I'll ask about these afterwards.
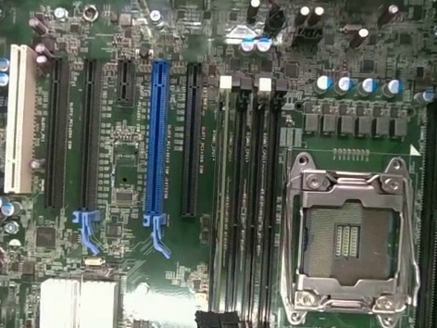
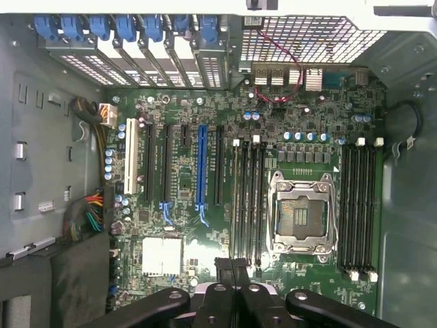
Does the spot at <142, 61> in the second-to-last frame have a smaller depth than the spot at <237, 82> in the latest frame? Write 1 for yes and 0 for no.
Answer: 1
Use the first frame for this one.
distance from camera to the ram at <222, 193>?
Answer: 22 cm
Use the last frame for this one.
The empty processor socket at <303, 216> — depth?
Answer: 31 cm
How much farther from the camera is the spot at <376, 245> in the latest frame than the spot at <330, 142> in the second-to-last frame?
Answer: 8 cm
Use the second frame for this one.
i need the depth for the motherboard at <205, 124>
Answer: 31 cm
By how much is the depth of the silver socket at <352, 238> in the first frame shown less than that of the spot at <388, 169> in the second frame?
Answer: 8 cm
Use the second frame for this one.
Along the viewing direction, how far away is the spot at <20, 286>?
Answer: 19 cm
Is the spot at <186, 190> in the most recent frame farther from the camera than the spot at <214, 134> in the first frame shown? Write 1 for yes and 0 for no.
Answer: 1
